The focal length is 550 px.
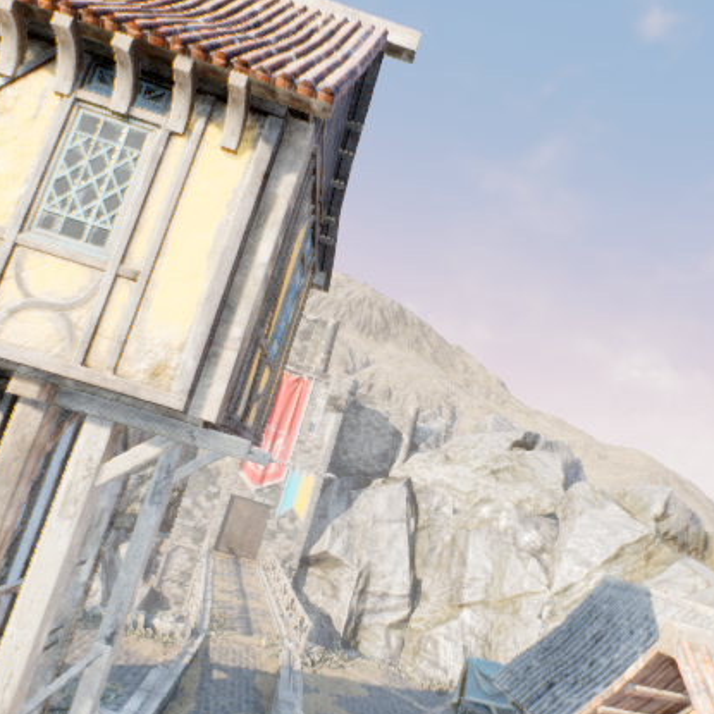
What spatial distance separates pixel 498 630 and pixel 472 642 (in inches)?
67.8

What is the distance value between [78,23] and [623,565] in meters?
35.8

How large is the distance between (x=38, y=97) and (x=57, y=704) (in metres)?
13.1

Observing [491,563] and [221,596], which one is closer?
[221,596]

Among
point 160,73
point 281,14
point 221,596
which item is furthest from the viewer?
point 221,596

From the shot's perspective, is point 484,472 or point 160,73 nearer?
point 160,73

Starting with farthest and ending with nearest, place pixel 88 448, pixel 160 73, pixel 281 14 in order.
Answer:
pixel 281 14
pixel 160 73
pixel 88 448

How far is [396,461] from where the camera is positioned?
44.0 m

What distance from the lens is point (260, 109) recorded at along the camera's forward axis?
17.7 ft

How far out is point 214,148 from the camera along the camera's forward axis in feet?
17.4

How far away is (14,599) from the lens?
615 centimetres

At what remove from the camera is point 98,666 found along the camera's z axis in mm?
7015

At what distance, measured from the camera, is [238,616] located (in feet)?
76.0

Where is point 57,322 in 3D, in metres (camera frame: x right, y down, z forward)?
(-2.55, -0.26, 4.85)

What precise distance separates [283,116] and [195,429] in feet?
9.93

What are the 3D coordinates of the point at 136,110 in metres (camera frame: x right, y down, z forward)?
(-1.98, -2.19, 5.30)

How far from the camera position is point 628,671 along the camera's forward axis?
5164 mm

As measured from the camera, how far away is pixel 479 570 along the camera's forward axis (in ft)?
114

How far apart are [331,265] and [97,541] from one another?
5.54m

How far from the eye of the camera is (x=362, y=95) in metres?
8.45

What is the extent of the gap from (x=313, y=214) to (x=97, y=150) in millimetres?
2545

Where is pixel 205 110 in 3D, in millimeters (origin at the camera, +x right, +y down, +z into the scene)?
(-1379, -2220, 5350)
